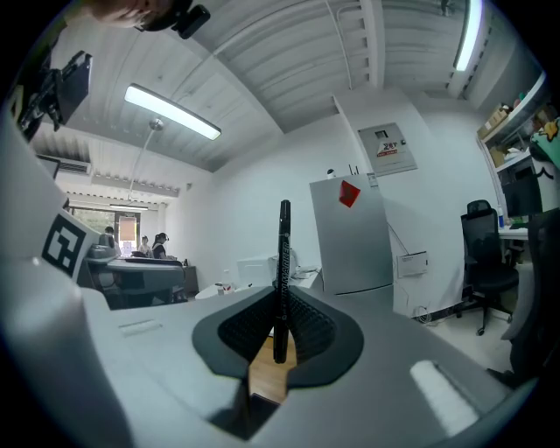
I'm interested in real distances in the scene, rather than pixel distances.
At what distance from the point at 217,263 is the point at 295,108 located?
282.9cm

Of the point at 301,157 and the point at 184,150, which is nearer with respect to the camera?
the point at 301,157

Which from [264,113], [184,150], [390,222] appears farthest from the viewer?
[184,150]

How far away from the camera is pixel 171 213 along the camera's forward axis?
3.413 metres

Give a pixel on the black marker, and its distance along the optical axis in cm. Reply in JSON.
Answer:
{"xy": [282, 277], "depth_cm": 10.3}

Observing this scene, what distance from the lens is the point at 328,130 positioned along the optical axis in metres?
1.459

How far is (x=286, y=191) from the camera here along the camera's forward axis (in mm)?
1673

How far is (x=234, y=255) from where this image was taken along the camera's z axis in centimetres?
203.4

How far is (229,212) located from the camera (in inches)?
83.84

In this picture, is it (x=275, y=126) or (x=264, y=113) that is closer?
(x=264, y=113)

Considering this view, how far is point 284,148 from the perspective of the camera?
5.689 ft

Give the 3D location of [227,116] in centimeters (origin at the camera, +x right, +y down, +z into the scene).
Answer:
(-78.2, -146.7, 145.7)

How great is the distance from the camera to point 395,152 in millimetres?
957

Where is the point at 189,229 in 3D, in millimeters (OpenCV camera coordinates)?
(-2252, 174, 2767)

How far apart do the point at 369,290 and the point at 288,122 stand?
2.286 m

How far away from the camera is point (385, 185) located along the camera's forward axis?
101.7cm

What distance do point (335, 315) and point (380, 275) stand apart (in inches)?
38.63

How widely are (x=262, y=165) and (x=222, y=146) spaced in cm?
93.2
